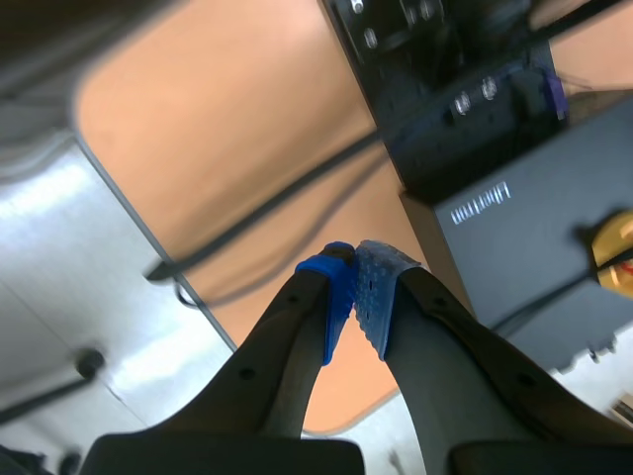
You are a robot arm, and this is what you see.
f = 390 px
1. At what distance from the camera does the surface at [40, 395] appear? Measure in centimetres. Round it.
about 111cm
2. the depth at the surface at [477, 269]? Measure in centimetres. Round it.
about 36cm
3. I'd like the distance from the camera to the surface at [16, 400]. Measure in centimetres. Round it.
about 115cm
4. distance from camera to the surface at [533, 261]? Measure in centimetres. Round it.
about 37cm
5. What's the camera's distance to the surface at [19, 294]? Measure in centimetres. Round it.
about 106cm
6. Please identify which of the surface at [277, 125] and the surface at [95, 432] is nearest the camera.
the surface at [277, 125]
